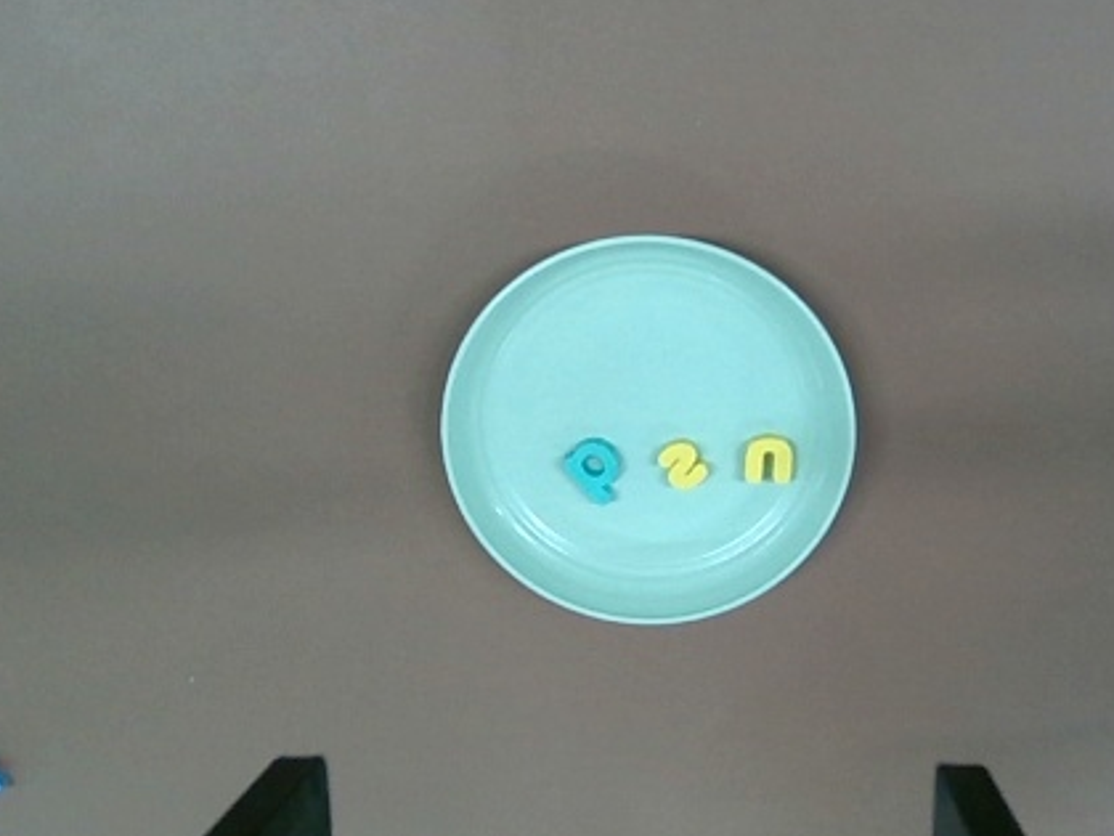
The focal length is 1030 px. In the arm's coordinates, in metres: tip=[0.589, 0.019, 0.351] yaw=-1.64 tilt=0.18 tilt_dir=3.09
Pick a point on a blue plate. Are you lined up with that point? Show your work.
Blue plate: pixel (653, 415)
Going straight down, the gripper lands at: (676, 326)
Gap right in the image ≈ -0.012 m
Gap up in the image ≈ -0.045 m
Image right, in the arm's axes = (cos(yaw), sin(yaw)) = (cos(-1.64), sin(-1.64)) = (-0.069, -0.998)
Image up, in the arm's axes = (-sin(yaw), cos(yaw)) = (0.998, -0.069)
Move = gap right * image right + gap up * image up = -0.012 * (-0.069, -0.998) + (-0.045) * (0.998, -0.069) = (-0.044, 0.015) m
New position = tip + move = (0.589, 0.019) + (-0.044, 0.015) = (0.545, 0.034) m
Length of the move = sqrt((-0.044)^2 + 0.015^2) = 0.046 m
Lined up (within 0.02 m)? 0.046 >= 0.02, so no
